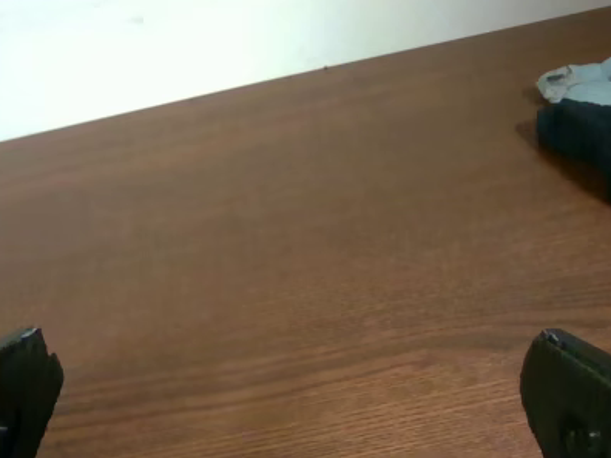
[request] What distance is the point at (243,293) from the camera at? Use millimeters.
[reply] Roughly 330mm.
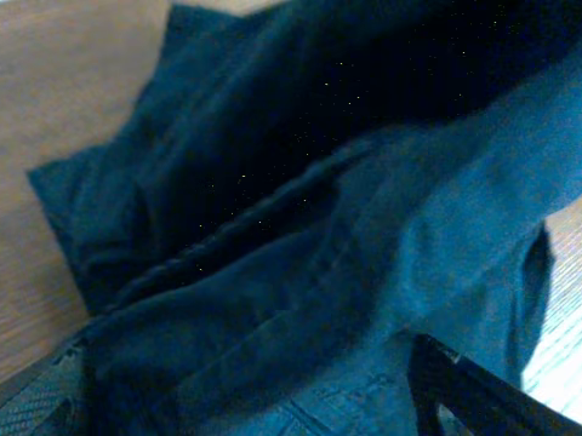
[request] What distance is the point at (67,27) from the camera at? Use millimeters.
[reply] Roughly 255mm.
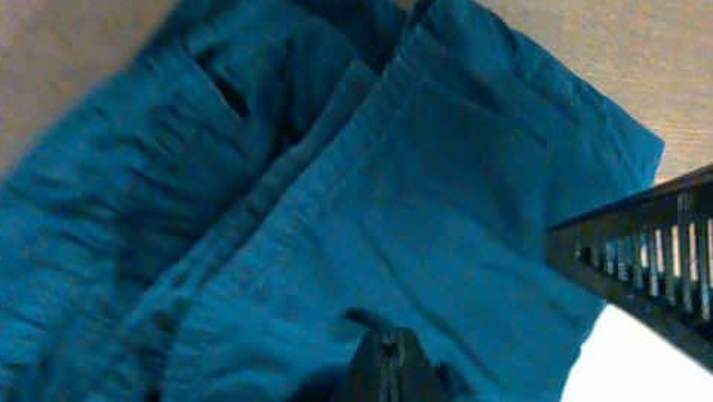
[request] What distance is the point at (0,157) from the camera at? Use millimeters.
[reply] Roughly 202mm.
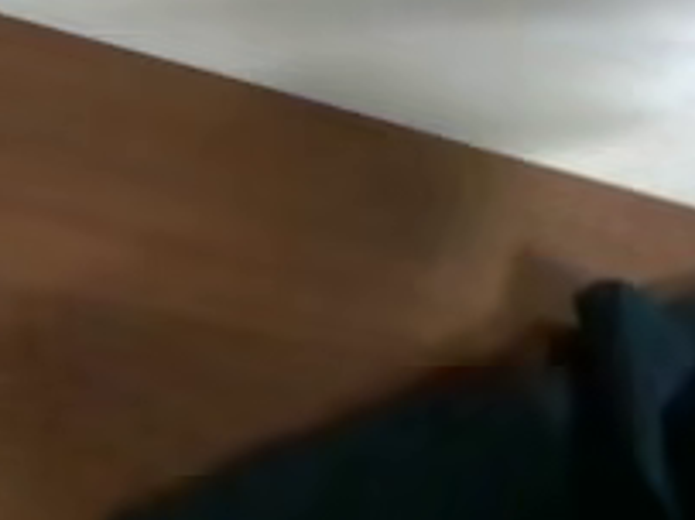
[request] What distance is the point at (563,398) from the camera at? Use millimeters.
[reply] Roughly 648mm.
